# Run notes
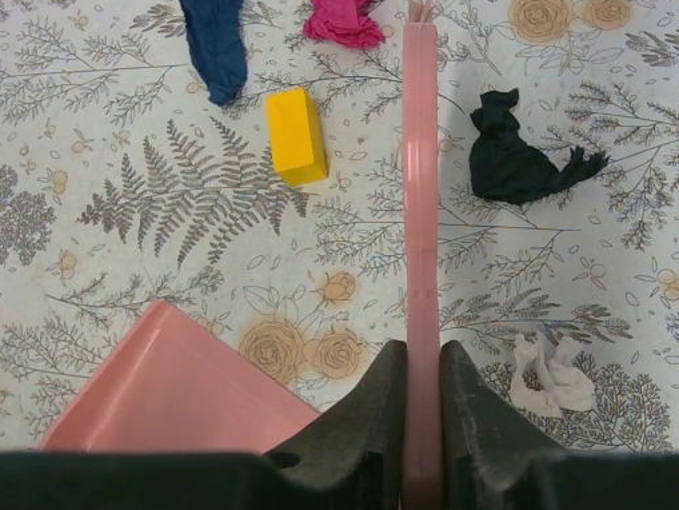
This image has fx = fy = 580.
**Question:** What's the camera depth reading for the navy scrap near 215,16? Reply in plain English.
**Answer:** The depth is 40.7 centimetres.

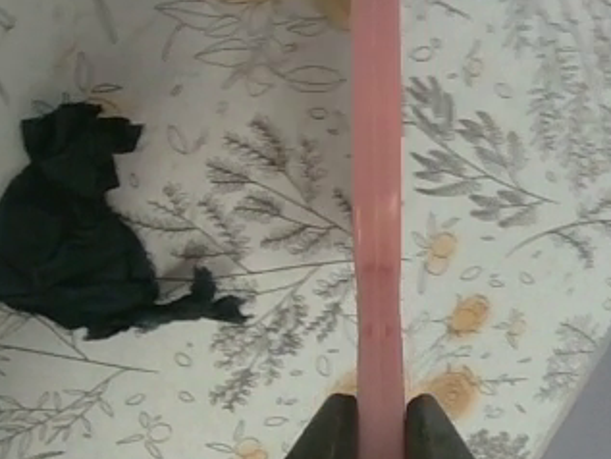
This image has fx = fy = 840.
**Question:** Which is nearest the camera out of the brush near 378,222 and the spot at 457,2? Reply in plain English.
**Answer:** The brush near 378,222 is closer.

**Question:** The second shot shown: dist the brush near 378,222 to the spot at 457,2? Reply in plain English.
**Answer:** The distance is about 15.5 centimetres.

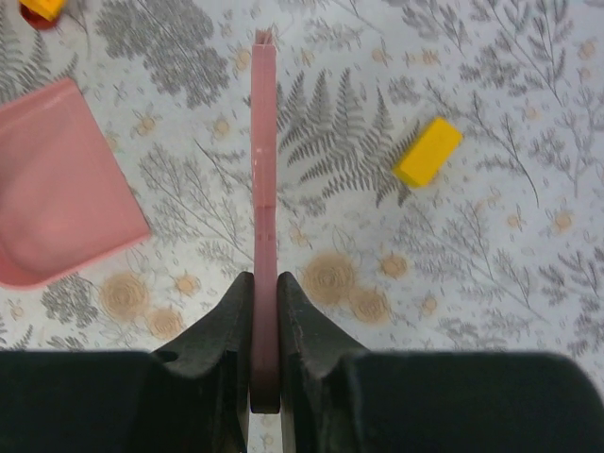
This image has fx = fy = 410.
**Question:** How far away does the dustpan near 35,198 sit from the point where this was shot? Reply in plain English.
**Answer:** Depth: 32.0 centimetres.

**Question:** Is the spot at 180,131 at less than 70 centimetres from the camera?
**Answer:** yes

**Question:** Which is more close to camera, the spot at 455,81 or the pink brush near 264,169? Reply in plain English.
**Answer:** The pink brush near 264,169 is closer to the camera.

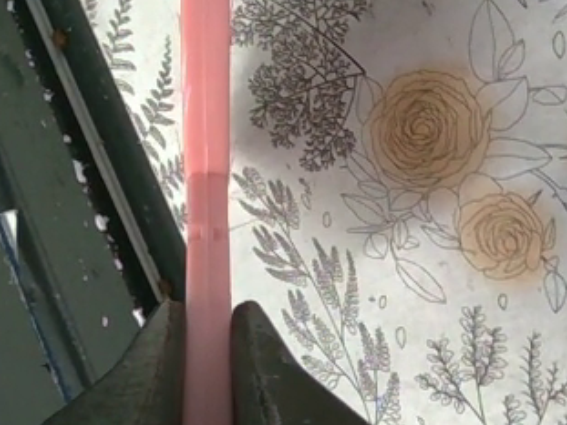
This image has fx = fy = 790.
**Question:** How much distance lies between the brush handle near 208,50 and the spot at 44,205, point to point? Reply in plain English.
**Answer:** Approximately 22.3 centimetres.

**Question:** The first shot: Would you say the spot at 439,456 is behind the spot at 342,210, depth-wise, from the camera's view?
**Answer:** no

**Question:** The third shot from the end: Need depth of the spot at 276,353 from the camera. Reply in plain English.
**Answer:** Looks like 30.4 centimetres.

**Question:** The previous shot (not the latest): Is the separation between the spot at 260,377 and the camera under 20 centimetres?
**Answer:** yes

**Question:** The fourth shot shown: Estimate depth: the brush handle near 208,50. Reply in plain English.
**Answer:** I'd say 15.5 centimetres.

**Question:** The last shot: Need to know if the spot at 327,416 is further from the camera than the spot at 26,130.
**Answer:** no

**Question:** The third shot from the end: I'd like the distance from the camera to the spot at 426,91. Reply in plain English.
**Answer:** About 29.1 centimetres.

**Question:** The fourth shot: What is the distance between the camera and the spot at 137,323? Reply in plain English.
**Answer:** Roughly 32.9 centimetres.

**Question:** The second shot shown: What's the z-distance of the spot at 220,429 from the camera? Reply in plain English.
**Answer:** That's 30.4 centimetres.

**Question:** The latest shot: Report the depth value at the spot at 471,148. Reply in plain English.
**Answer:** It's roughly 25.3 centimetres from the lens.

